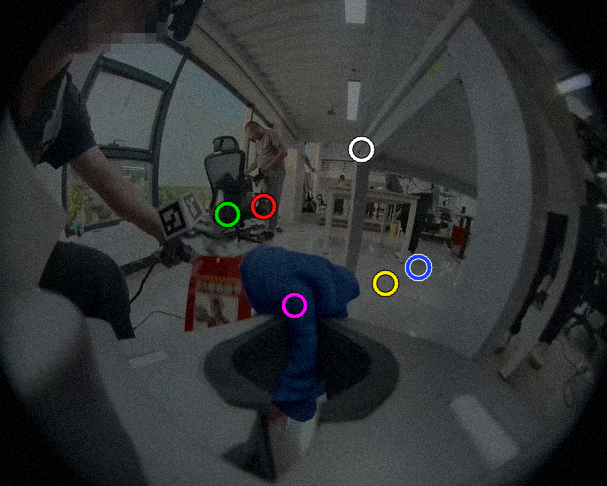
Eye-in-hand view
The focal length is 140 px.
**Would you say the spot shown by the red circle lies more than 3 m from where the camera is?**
no

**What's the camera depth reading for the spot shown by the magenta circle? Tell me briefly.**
Depth: 0.09 m.

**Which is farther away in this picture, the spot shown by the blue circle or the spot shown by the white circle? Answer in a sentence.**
The more distant is the spot shown by the blue circle.

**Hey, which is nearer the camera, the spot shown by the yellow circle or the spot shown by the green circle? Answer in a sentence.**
The spot shown by the yellow circle sits closer.

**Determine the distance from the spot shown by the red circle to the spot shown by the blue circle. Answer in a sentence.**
It's about 2.00 m.

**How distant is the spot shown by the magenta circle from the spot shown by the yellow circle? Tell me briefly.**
Just about 1.17 m.

